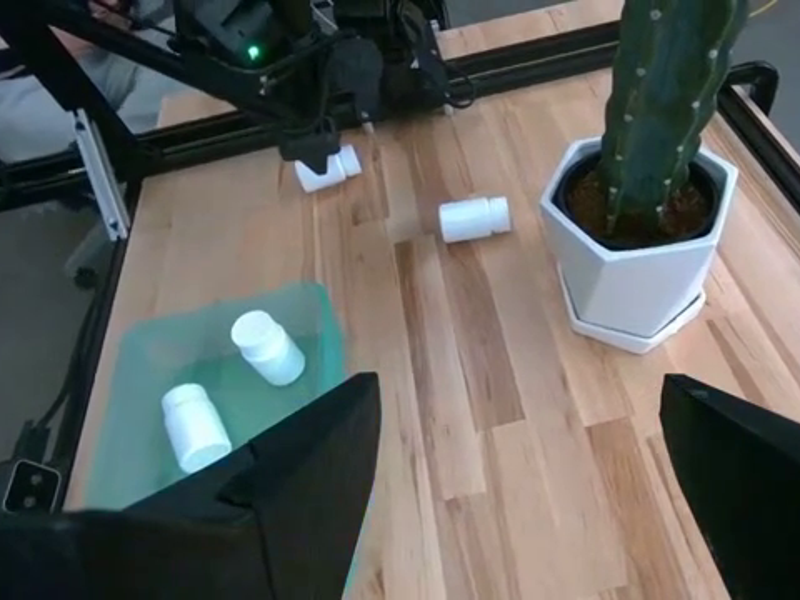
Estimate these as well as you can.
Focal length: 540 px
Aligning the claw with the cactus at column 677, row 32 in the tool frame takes 9.3 cm right and 8.9 cm up.
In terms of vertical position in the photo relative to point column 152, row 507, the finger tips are further up.
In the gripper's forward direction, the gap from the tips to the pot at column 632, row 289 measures 27.8 cm.
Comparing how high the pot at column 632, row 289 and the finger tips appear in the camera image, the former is higher.
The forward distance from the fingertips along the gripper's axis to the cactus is 21.4 cm.
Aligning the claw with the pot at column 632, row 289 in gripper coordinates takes 10.2 cm right and 7.5 cm down.
